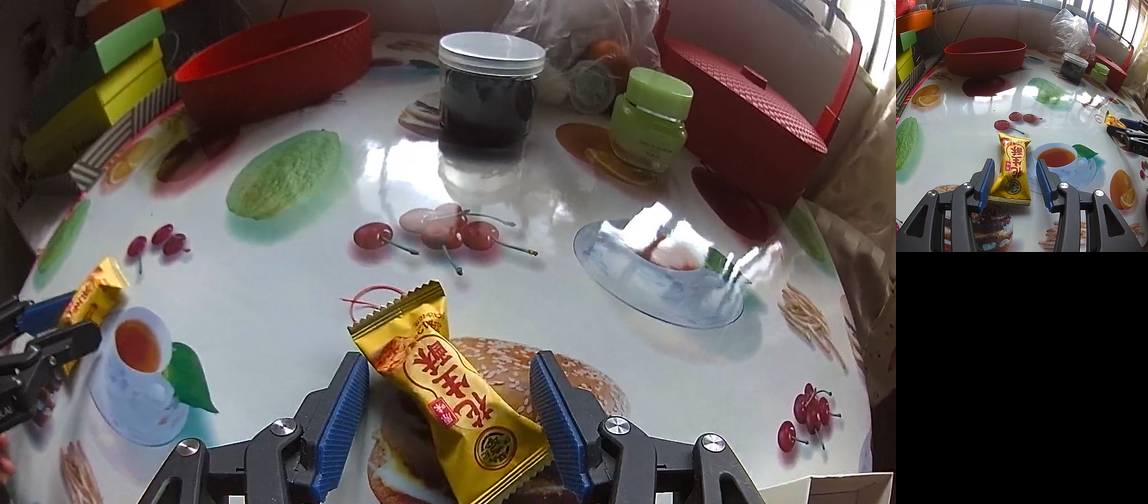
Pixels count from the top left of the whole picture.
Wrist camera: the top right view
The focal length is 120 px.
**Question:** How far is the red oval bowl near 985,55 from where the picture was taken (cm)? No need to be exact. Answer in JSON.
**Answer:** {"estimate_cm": 20}

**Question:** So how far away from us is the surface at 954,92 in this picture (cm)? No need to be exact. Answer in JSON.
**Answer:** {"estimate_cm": 19}

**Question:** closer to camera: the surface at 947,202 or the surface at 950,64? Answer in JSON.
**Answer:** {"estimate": "surface at 947,202"}

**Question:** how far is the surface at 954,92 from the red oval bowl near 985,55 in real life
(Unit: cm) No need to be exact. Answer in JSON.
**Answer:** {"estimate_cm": 9}

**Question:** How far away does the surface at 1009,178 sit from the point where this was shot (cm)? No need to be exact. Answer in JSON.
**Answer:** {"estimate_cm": 10}

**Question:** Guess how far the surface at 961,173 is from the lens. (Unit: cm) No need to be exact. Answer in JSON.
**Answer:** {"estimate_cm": 11}

